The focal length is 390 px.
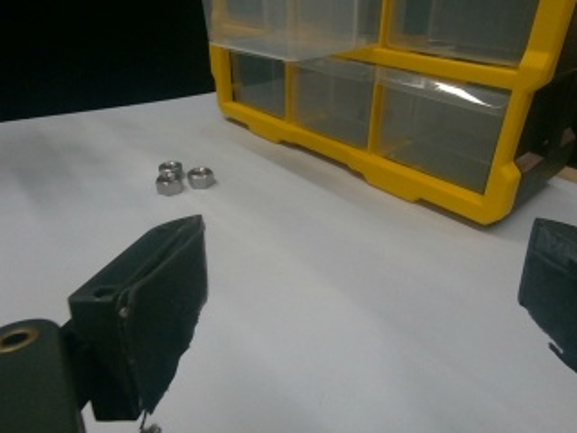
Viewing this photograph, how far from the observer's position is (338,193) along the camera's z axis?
1.162 ft

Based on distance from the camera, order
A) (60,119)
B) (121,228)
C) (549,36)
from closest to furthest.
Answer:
(549,36) → (121,228) → (60,119)

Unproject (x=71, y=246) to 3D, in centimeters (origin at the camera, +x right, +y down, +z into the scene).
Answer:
(-15.5, 2.1, 29.6)

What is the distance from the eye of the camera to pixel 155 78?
631mm

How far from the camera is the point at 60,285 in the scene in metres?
0.259

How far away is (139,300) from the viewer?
2.78 inches

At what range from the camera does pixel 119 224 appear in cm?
31.9

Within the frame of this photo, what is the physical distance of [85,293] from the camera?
2.70 inches

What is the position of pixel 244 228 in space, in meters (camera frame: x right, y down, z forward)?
(-0.033, 0.009, 0.309)

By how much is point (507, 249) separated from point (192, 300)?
258 mm

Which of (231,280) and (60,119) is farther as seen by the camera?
(60,119)

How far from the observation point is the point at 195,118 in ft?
1.816

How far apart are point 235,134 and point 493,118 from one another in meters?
0.310

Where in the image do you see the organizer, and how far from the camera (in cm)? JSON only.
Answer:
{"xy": [448, 100], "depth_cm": 28.2}

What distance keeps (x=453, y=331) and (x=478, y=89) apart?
170mm

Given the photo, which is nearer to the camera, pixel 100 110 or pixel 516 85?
pixel 516 85

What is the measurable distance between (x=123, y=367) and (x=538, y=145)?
0.333 m

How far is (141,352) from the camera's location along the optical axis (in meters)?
0.072
